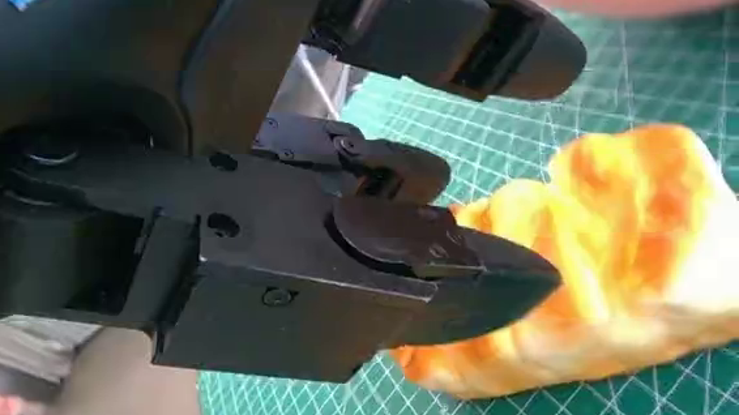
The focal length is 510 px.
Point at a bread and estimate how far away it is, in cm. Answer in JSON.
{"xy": [636, 212], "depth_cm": 12.2}
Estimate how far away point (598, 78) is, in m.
0.209
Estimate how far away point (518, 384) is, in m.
0.151
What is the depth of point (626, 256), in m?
0.120
